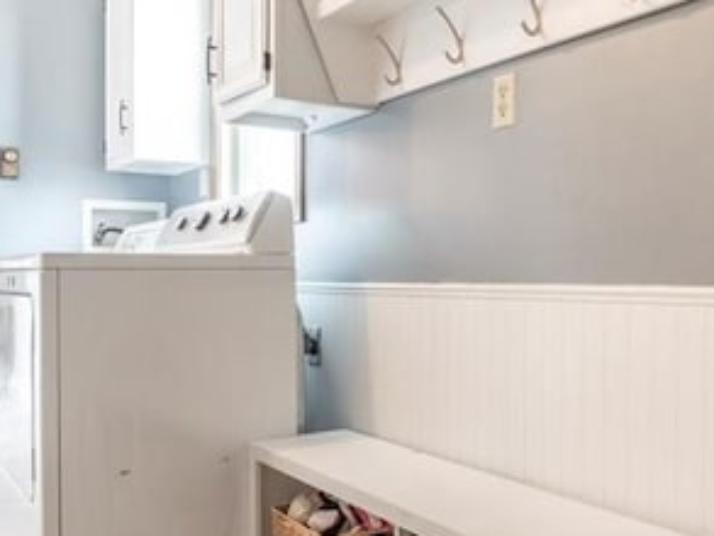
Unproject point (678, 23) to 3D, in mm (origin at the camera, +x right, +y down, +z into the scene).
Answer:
(568, -431, 1408)

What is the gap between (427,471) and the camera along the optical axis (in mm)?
1790

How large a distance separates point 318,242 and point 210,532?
3.23 ft

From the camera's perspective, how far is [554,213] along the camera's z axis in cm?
167

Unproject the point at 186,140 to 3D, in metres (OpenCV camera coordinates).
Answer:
(-0.67, -0.50, 3.17)

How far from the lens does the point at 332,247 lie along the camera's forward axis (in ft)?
8.17

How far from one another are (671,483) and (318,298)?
1.33m

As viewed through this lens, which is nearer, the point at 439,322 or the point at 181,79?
the point at 439,322

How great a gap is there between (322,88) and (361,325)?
26.1 inches

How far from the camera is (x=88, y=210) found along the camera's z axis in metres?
3.42

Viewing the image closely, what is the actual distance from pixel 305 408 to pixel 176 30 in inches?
62.8

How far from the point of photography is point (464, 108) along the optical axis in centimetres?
193

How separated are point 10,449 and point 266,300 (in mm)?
776

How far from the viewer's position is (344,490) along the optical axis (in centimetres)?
167

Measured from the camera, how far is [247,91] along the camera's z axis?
223 centimetres

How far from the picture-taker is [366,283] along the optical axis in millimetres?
2244

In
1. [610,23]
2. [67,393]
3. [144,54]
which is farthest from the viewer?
[144,54]

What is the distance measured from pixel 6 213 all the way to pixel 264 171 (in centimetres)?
108

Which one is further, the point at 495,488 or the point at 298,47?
the point at 298,47

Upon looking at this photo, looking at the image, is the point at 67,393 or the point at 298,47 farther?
the point at 298,47

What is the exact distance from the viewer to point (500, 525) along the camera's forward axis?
1387mm

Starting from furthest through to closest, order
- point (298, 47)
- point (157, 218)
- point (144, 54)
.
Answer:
1. point (157, 218)
2. point (144, 54)
3. point (298, 47)

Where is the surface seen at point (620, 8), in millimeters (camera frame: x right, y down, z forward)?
(493, -484, 1494)
